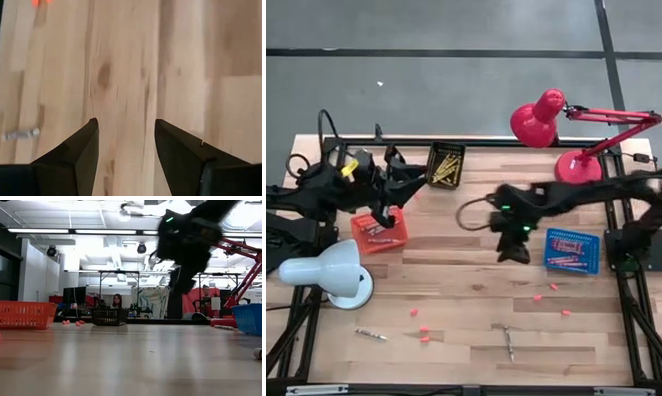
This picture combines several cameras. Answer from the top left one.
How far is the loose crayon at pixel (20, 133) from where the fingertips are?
23.7 cm

